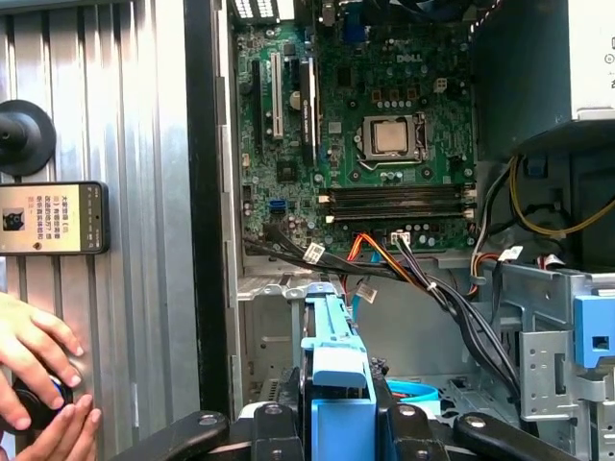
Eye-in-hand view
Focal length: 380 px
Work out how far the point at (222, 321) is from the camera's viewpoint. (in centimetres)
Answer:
approximately 24.4 centimetres
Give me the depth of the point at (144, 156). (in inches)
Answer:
approximately 16.5 inches
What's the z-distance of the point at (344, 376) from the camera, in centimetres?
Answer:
approximately 12.1 centimetres
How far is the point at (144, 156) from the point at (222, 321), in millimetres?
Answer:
approximately 257 millimetres
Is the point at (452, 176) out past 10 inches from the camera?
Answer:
yes
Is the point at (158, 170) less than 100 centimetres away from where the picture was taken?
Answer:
yes
